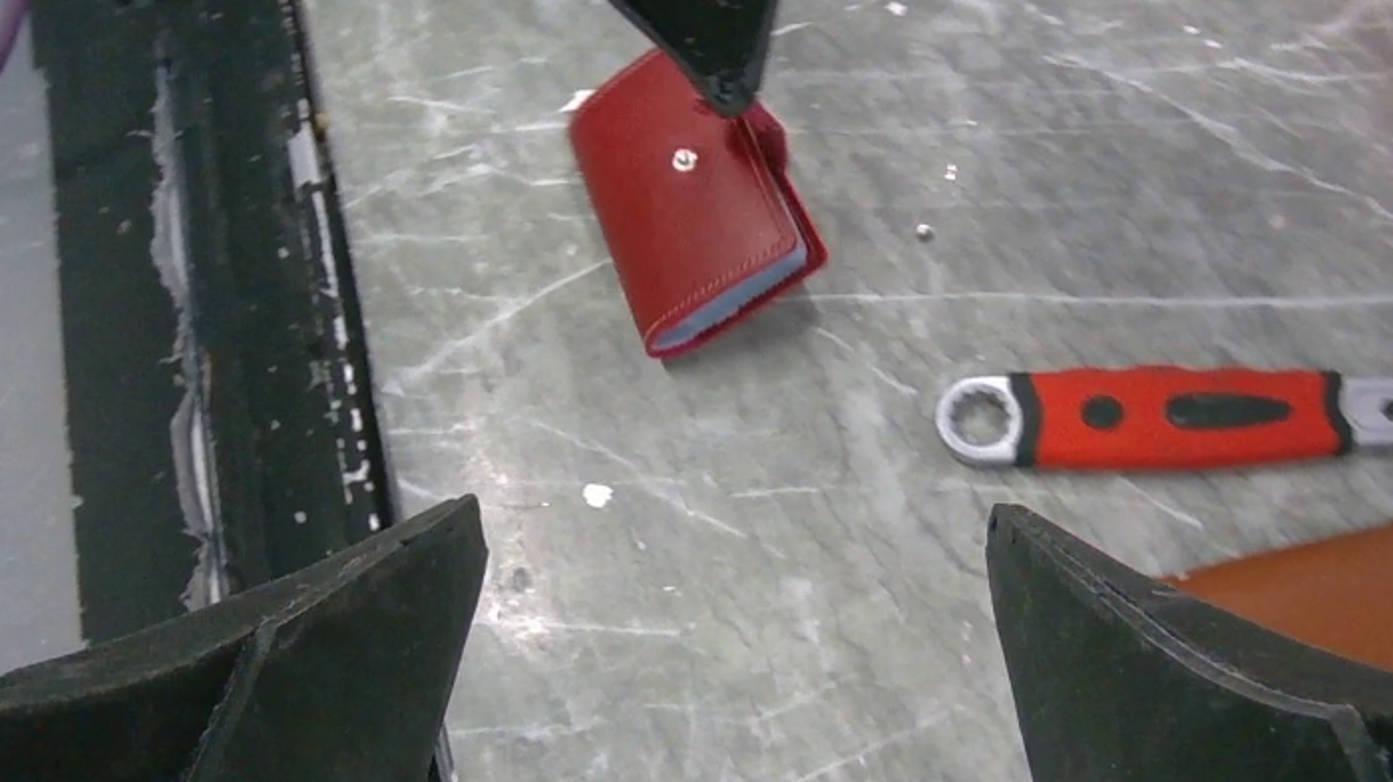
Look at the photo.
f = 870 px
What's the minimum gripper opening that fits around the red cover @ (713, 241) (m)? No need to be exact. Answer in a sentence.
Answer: From the image, the width of the red cover @ (713, 241) is estimated at 0.07 m.
